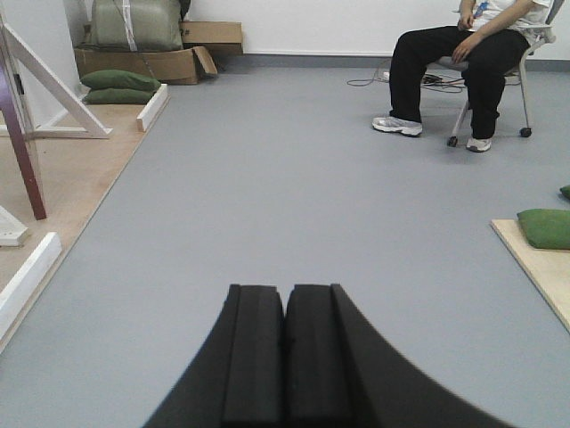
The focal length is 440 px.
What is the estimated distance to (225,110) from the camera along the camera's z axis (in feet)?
9.358

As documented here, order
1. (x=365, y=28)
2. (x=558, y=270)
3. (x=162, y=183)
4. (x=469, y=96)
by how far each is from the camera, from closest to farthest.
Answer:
(x=558, y=270) < (x=162, y=183) < (x=469, y=96) < (x=365, y=28)

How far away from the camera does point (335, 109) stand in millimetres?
2921

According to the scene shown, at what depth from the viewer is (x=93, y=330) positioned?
4.143 ft

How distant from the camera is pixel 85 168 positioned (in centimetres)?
208.7

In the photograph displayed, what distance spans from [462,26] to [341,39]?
1497 millimetres

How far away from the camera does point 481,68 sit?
2135 millimetres

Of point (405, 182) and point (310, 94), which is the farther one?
point (310, 94)

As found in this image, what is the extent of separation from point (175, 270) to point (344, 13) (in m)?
2.807

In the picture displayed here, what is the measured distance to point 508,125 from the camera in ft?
9.022

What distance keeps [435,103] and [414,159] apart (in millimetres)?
952

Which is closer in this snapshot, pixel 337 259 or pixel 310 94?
pixel 337 259

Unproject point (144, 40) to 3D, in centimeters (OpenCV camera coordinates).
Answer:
(-96.5, -109.5, 307.3)

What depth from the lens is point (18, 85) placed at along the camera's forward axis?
7.205 ft

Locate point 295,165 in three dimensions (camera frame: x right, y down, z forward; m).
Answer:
(0.055, -0.168, 2.212)

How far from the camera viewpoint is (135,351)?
47.35 inches

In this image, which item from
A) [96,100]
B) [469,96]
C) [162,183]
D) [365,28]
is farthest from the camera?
[365,28]

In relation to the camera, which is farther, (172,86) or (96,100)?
(172,86)

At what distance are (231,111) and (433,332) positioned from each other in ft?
6.482

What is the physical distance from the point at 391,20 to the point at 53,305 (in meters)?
3.236

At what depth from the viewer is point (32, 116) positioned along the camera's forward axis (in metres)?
2.349

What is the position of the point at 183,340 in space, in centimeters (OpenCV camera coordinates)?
(-28.4, 39.6, 124.0)

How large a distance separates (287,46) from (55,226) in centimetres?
259.7
